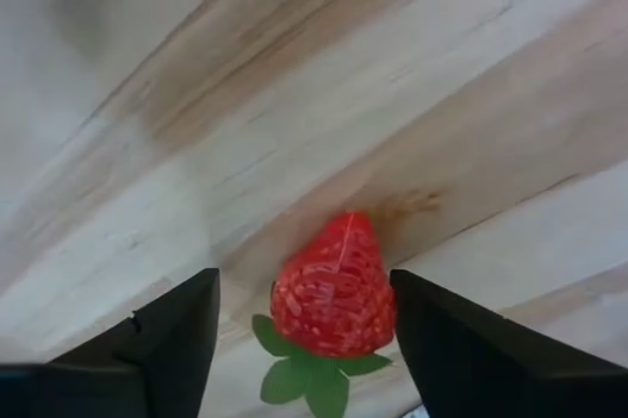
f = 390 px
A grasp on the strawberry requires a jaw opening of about 2.7 cm.
